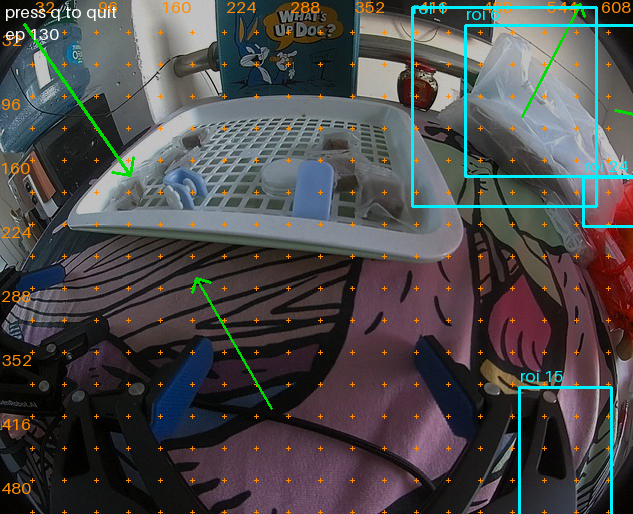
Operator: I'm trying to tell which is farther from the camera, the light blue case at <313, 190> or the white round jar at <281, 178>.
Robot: The white round jar
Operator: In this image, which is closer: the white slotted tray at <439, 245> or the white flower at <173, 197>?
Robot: The white slotted tray
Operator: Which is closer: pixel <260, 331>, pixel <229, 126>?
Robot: Pixel <260, 331>
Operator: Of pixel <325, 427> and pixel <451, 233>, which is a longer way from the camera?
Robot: Pixel <451, 233>
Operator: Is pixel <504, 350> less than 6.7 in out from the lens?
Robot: Yes
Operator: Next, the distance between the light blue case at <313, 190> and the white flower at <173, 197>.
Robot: 3.8 in
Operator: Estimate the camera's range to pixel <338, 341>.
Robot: 4.5 in
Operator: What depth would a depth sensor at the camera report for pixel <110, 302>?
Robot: 4.9 in
